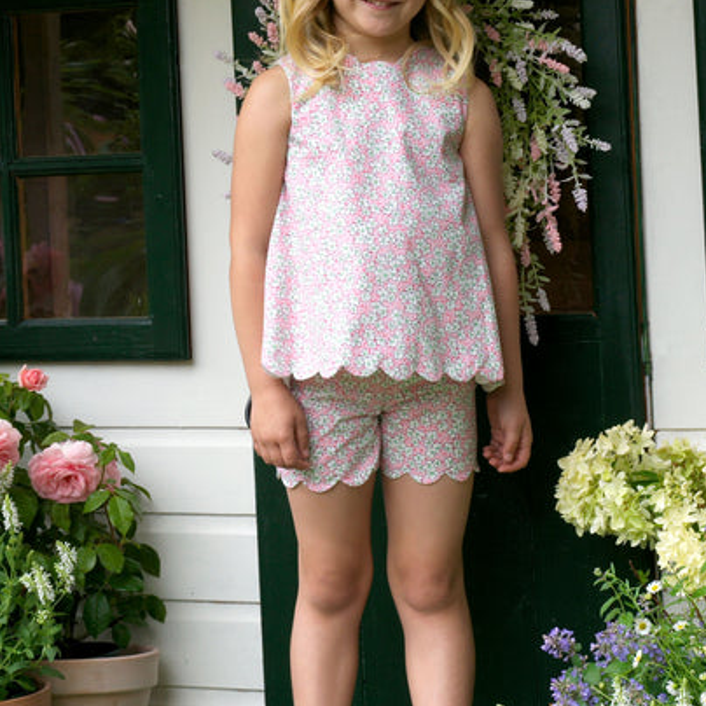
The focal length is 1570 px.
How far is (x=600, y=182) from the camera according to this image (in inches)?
131

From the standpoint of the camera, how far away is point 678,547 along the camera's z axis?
2.94 m

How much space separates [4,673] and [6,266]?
40.6 inches

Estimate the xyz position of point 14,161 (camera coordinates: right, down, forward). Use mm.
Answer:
(-793, -449, 3696)

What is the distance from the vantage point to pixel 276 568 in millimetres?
3528

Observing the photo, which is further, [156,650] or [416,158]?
[156,650]

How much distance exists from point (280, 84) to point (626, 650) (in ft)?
3.98

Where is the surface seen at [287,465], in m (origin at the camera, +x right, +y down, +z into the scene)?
(-0.12, 0.21, 2.93)

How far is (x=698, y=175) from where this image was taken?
3318 millimetres

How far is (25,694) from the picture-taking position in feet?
10.6

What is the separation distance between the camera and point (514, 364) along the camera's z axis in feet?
10.0

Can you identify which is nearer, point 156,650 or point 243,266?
point 243,266

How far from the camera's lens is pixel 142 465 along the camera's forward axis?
12.0ft

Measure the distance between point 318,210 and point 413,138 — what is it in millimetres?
220

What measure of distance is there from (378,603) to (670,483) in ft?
2.42

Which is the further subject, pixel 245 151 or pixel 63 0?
pixel 63 0

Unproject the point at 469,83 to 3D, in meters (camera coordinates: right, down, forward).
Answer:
(0.22, -0.52, 2.99)

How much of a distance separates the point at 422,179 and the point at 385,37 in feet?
0.97

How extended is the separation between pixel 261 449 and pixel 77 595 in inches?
33.9

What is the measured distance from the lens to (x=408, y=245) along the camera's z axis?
2842mm

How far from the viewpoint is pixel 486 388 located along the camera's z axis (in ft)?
9.96
